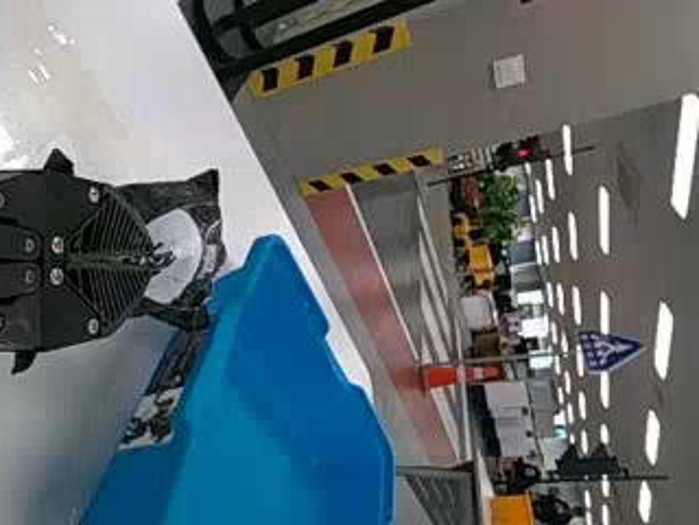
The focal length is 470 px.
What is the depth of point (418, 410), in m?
4.541
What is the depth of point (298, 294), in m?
0.367
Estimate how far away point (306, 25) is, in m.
2.639
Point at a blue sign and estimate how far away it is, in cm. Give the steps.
Pixel: (608, 351)
Opposite edges: (610, 333), (610, 370)
Size in the image = 370 - 333 = 37 px
Actual size ≈ 34.6 cm
Distance from the camera = focal length × actual size / size in the image = 470 × 34.6 / 37 = 439.5 cm
